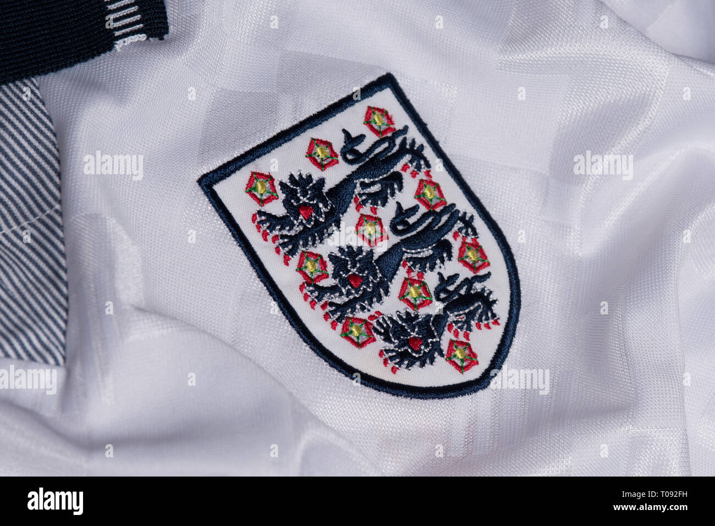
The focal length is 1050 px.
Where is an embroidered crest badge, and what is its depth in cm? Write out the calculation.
Pixel: (376, 245)
Endpoints: (279, 133), (488, 382)
Apparent span = √((488 - 279)² + (382 - 133)²) = 325 px
Physical span ≈ 8.0 cm
Depth = focal length × physical span / apparent span = 1050 × 8.0 / 325 = 25.8 cm
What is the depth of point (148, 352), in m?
0.249
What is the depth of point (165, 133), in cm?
26.0
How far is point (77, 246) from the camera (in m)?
0.253
